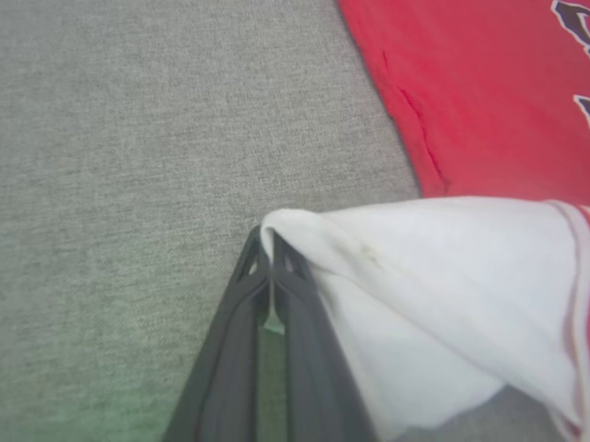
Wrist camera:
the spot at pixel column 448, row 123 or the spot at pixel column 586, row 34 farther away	The spot at pixel column 586, row 34.
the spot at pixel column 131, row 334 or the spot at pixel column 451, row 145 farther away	The spot at pixel column 451, row 145.
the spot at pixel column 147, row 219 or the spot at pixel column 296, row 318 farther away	The spot at pixel column 147, row 219.
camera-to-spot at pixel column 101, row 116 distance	0.12 m.
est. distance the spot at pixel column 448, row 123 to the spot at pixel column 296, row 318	0.11 m.
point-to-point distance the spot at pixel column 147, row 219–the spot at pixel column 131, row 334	0.04 m.
